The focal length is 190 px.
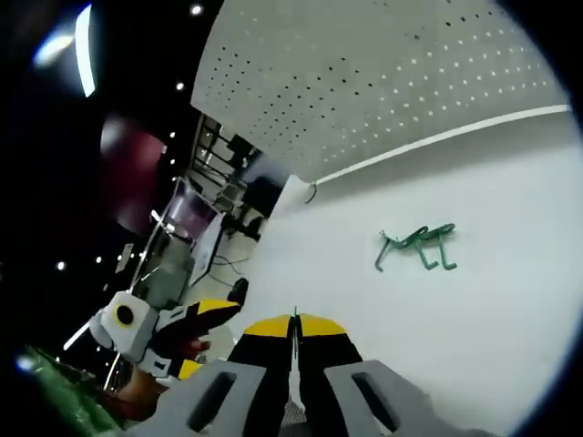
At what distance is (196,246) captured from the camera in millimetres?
3748

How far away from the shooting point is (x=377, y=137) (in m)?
0.272

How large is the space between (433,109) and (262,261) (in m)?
0.496

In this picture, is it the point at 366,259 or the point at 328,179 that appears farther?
the point at 328,179

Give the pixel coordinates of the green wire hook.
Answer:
(418,248)

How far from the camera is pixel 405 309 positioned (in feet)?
0.525

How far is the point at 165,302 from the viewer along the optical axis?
16.409 ft

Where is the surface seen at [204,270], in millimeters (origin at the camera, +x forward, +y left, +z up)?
(599, 312, -157)

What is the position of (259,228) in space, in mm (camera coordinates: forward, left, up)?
(3254, 613, -48)

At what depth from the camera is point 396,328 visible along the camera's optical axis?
15.6 cm

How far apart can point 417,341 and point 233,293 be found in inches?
17.52

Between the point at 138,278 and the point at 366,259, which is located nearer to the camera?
the point at 366,259

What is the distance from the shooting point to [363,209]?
0.952 feet

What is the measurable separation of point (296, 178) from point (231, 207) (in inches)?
192.61

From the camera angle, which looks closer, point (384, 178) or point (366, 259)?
point (366, 259)

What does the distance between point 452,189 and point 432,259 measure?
91mm

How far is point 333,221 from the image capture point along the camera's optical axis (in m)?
0.342

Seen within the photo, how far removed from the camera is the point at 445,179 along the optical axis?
183 millimetres
